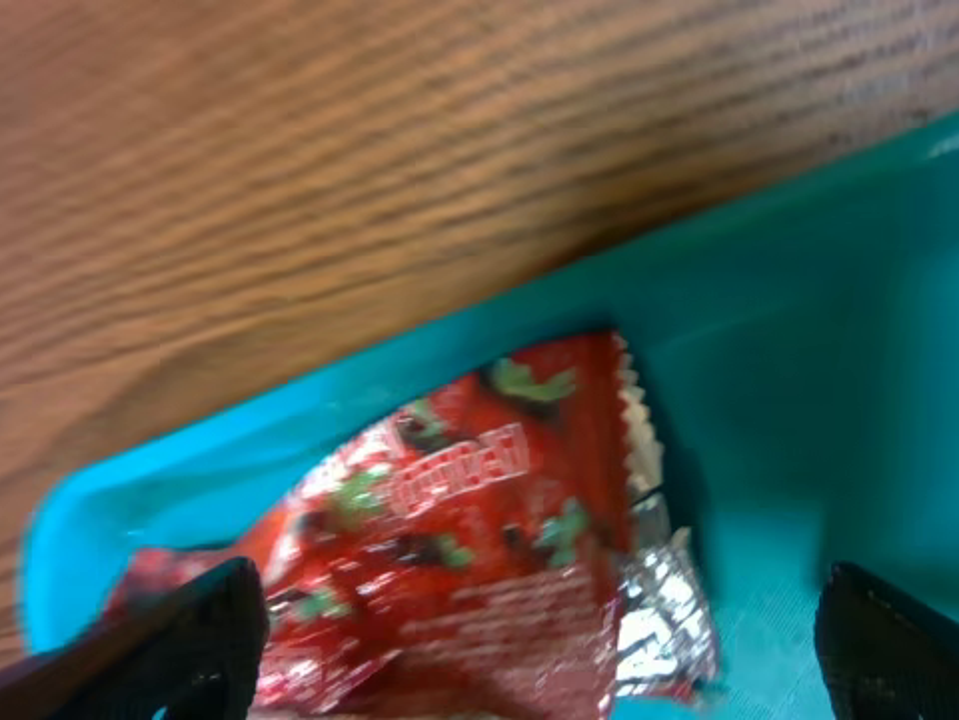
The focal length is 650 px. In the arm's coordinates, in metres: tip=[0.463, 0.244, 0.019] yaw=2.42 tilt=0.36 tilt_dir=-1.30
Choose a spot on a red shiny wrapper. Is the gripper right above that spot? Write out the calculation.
Red shiny wrapper: at (484, 539)
Spot straight below the gripper: (543, 583)
Error right in the image: about -0.011 m
Error up in the image: about 0.004 m
Image right, in the arm's axes = (cos(yaw), sin(yaw)) = (cos(2.42), sin(2.42)) = (-0.751, 0.661)
Image up, in the arm's axes = (-sin(yaw), cos(yaw)) = (-0.661, -0.751)
Move = error right * image right + error up * image up = -0.011 * (-0.751, 0.661) + 0.004 * (-0.661, -0.751) = (0.006, -0.010) m
Goal = tip + move = (0.463, 0.244) + (0.006, -0.010) = (0.469, 0.234) m
Length of the move = sqrt(0.006^2 + (-0.010)^2) = 0.012 m
Lined up (within 0.02 m)? 0.012 < 0.02, so yes
